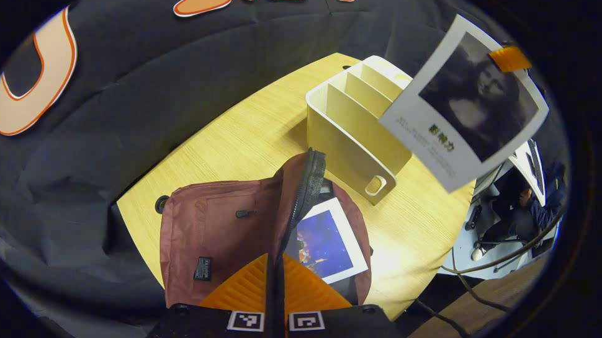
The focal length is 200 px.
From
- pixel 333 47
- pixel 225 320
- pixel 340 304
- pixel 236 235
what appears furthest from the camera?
pixel 333 47

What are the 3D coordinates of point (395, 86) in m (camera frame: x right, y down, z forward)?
(0.259, -0.246, 0.445)

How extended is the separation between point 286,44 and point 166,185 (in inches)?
24.06

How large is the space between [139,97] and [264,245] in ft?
1.380

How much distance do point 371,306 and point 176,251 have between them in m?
0.346

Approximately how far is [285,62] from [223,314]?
29.38 inches

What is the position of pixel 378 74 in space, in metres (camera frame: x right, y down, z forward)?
(0.217, -0.284, 0.447)

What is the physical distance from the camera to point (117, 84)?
216 mm

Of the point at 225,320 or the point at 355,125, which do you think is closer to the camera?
the point at 225,320

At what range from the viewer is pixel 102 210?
0.332 m

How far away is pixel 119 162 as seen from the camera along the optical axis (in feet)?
1.099

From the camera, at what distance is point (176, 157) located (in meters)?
0.497

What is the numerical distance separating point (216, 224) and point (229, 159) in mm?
231

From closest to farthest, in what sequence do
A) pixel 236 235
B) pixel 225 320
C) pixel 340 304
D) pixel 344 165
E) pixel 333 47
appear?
pixel 225 320 → pixel 340 304 → pixel 236 235 → pixel 344 165 → pixel 333 47

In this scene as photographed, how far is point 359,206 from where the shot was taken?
17.38 inches

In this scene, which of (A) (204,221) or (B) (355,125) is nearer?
(A) (204,221)

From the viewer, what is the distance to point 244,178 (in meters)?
0.473

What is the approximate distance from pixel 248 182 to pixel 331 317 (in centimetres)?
33.7

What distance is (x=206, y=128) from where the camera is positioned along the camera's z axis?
55.3 cm

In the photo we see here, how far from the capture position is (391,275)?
35.3 cm

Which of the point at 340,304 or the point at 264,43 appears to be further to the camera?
the point at 264,43

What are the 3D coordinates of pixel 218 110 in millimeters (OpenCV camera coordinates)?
(-244, -207, 546)

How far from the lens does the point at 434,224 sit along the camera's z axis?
0.417 m
